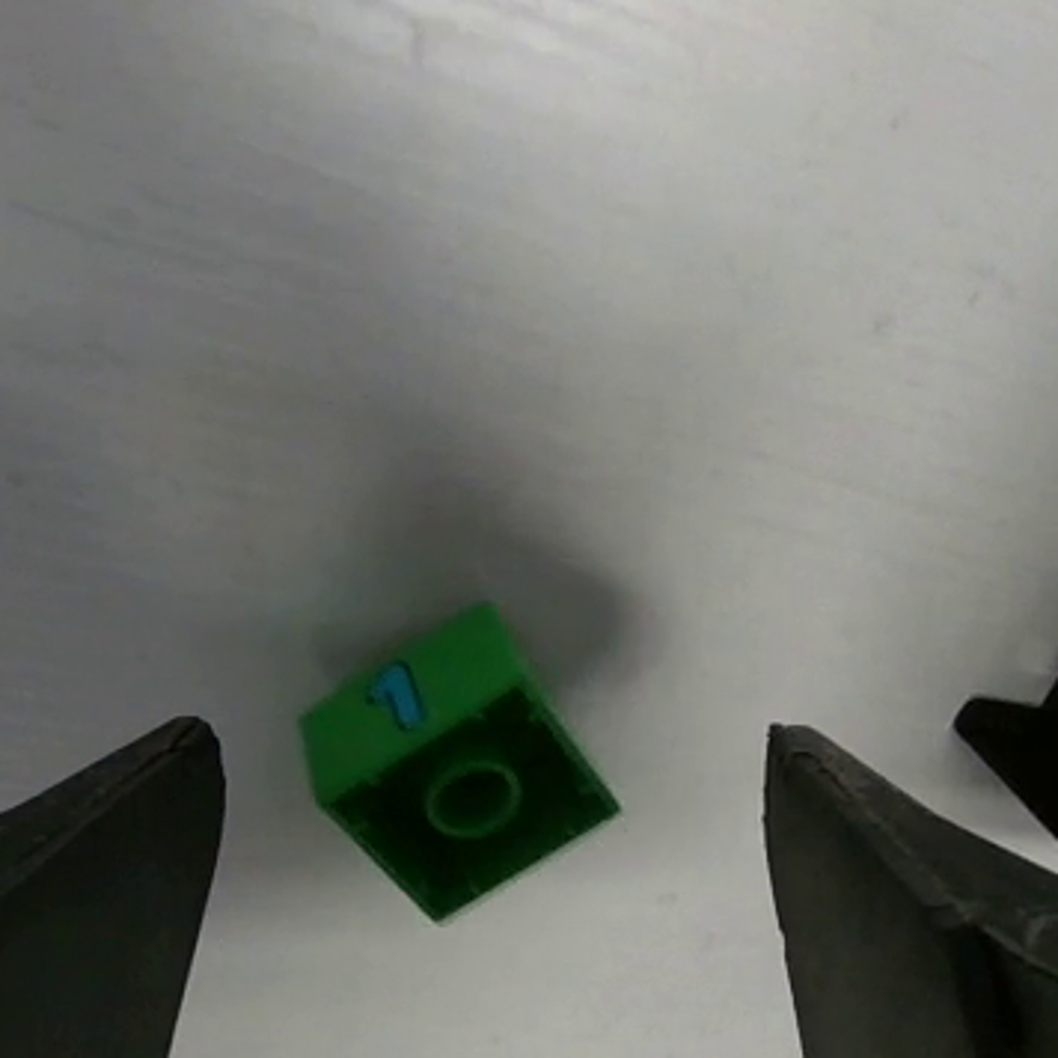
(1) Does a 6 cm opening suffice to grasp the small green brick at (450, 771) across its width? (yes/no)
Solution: yes
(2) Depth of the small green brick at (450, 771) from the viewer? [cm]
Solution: about 15.4 cm
